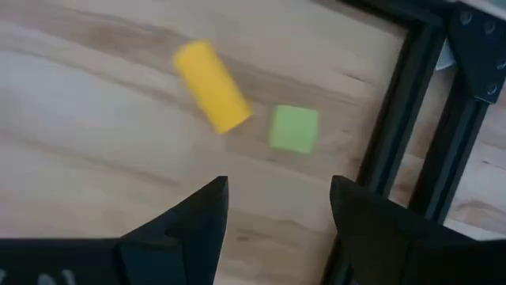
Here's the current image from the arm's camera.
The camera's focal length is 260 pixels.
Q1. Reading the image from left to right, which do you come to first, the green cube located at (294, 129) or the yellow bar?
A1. The yellow bar

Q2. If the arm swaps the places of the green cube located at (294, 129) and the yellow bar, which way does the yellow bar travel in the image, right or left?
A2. Right

